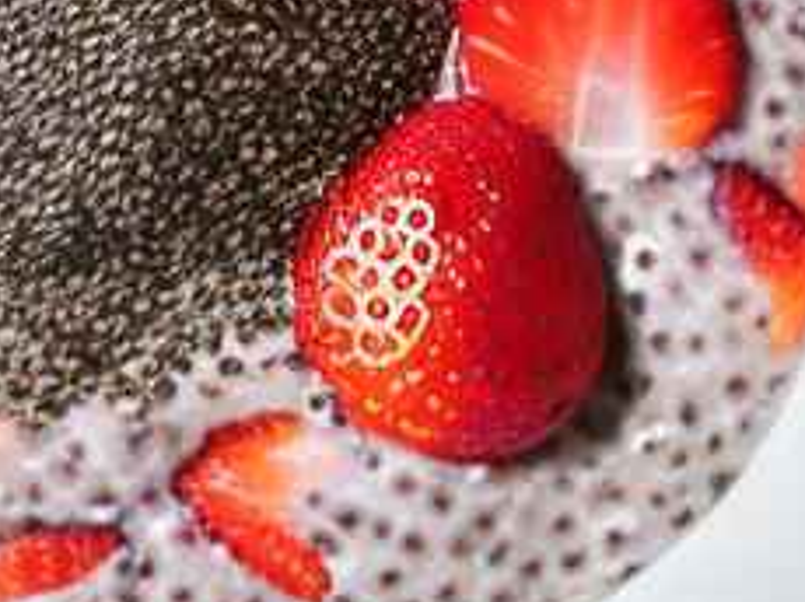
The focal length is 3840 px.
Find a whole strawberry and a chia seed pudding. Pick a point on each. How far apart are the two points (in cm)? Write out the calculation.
Whole strawberry: at (453, 285), depth ≈ 32.4 cm
Chia seed pudding: at (194, 180), depth ≈ 33.1 cm
Difference across the image ≈ 2.3 cm
Depth difference = 33.1 - 32.4 = 0.7 cm
Distance = sqrt(difference across the image^2 + depth difference^2) = sqrt(2.3^2 + 0.7^2) = 2.4 cm
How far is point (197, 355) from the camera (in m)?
0.334
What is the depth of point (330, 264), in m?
0.329
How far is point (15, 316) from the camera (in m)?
0.333
